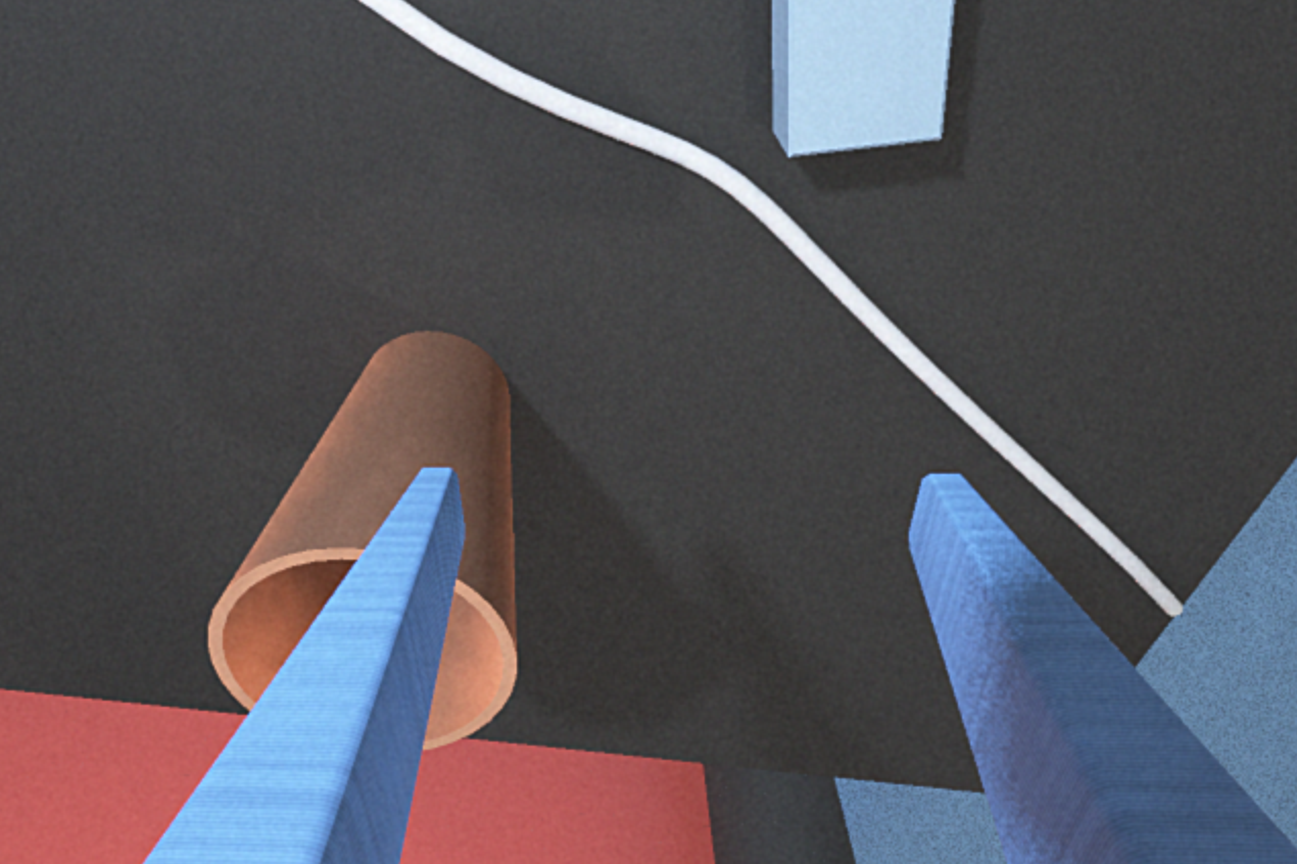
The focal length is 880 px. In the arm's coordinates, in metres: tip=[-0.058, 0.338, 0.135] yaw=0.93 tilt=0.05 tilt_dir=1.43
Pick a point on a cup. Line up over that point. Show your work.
Cup: pixel (348, 501)
Spot straight below the gripper: (650, 249)
Error right in the picture ≈ -0.070 m
Error up in the picture ≈ -0.018 m
Picture right, in the arm's axes = (cos(yaw), sin(yaw)) = (cos(0.93), sin(0.93)) = (0.598, 0.802)
Picture up, in the arm's axes = (-sin(yaw), cos(yaw)) = (-0.802, 0.598)
Move = error right × picture right + error up × picture up = -0.070 × (0.598, 0.802) + (-0.018) × (-0.802, 0.598) = (-0.027, -0.067) m
Goal = tip + move = (-0.058, 0.338) + (-0.027, -0.067) = (-0.085, 0.271) m
Length of the move = √((-0.027)² + (-0.067)²) = 0.072 m
Already lined up (within 0.02 m)? 0.072 ≥ 0.02, so no
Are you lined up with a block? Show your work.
Block: pixel (862, 37)
Spot straight below the gripper: (650, 249)
Error right in the picture ≈ 0.047 m
Error up in the picture ≈ 0.062 m
Picture right, in the arm's axes = (cos(yaw), sin(yaw)) = (cos(0.93), sin(0.93)) = (0.598, 0.802)
Picture up, in the arm's axes = (-sin(yaw), cos(yaw)) = (-0.802, 0.598)
Move = error right × picture right + error up × picture up = 0.047 × (0.598, 0.802) + 0.062 × (-0.802, 0.598) = (-0.022, 0.075) m
Goal = tip + move = (-0.058, 0.338) + (-0.022, 0.075) = (-0.080, 0.413) m
Length of the move = √((-0.022)² + 0.075²) = 0.078 m
Lined up (within 0.02 m)? 0.078 ≥ 0.02, so no
